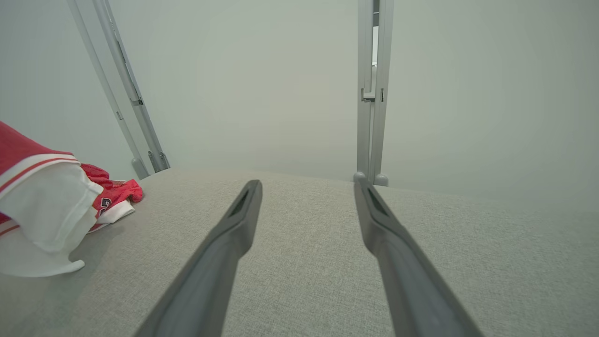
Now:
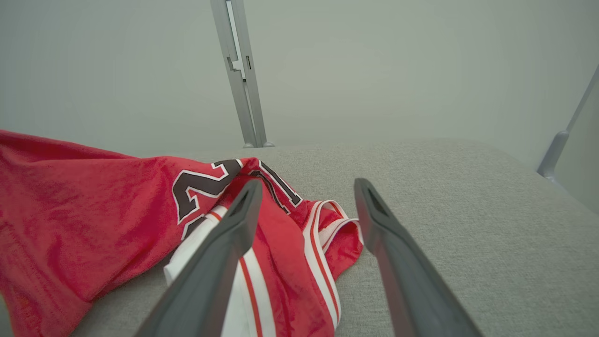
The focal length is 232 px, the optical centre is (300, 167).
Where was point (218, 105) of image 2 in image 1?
[339, 132]
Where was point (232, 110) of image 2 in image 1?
[352, 139]
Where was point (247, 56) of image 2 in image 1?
[382, 88]
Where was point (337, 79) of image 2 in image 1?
[483, 123]
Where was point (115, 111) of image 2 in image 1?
[247, 125]
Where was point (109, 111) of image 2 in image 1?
[242, 125]
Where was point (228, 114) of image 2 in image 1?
[347, 143]
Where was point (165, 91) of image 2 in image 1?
[294, 114]
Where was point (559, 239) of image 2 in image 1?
out of view
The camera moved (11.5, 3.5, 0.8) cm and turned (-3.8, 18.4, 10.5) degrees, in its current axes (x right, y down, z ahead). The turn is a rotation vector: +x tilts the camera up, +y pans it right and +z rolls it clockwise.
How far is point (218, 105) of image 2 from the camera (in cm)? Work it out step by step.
Match in image 1: (339, 132)
Lens distortion: small
With the camera's turn undone = (339, 132) rotated by (3.8, -18.4, -10.5) degrees = (256, 116)
Parallax in x = 256 − 218 = 38 px
Pixels from centre = 256 − 300 = -44 px
Depth = (focal length × move right − pixels from centre × move ahead) / parallax = (232 × 11.5 − (-44) × 0.8) / 38 = (2668 − (-35.2)) / 38 = 2703.2 / 38 = 71.1 cm
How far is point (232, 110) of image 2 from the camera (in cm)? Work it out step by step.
Match in image 1: (352, 139)
Lens distortion: small
With the camera's turn undone = (352, 139) rotated by (3.8, -18.4, -10.5) degrees = (270, 122)
Parallax in x = 270 − 232 = 38 px
Pixels from centre = 270 − 300 = -30 px
Depth = (focal length × move right − pixels from centre × move ahead) / parallax = (232 × 11.5 − (-30) × 0.8) / 38 = (2668 − (-24)) / 38 = 2692 / 38 = 70.8 cm
